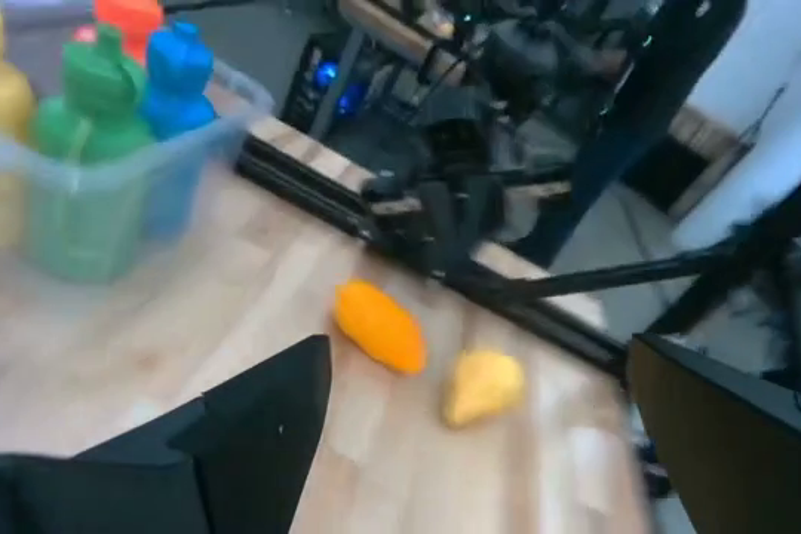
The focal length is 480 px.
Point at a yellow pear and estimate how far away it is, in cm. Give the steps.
Position in the image: (487, 386)
Endpoints: (450, 388), (522, 388)
Size in the image = 522 − 450 = 72 px
Physical size ≈ 7.4 cm
Depth = focal length × physical size ÷ size in the image = 480 × 7.4 ÷ 72 = 49.3 cm
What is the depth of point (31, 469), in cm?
3.6
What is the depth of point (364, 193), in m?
0.425
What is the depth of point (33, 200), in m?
0.318
